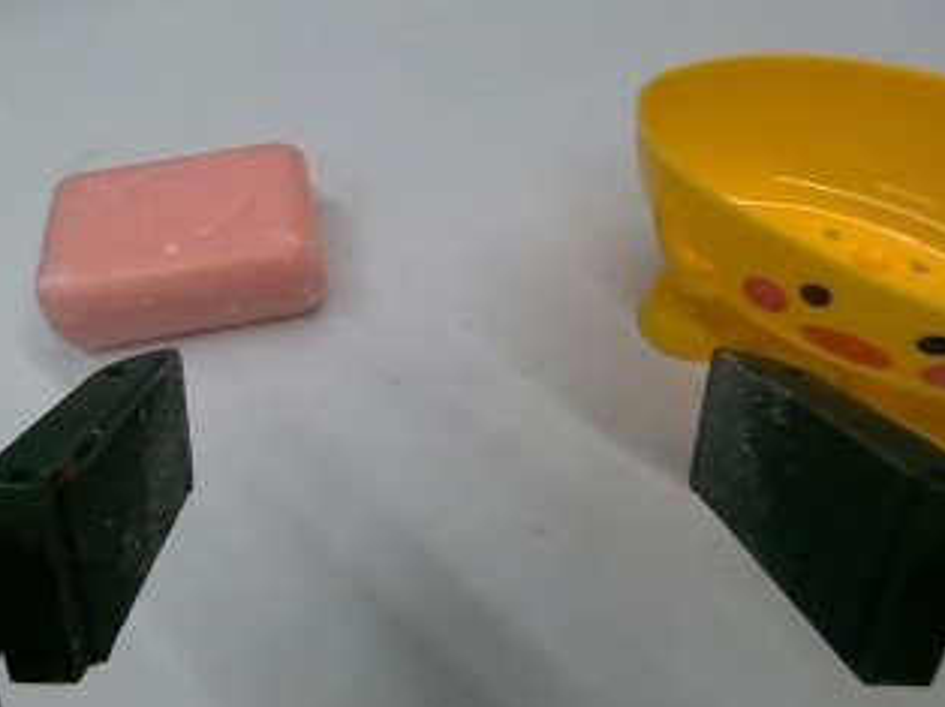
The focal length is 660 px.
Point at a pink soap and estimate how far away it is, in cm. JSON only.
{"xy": [182, 248], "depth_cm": 17.5}
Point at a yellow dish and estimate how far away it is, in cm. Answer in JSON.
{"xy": [832, 169], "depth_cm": 16.5}
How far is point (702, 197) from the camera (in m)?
0.130
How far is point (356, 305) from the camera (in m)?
0.196
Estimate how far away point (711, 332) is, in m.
0.172
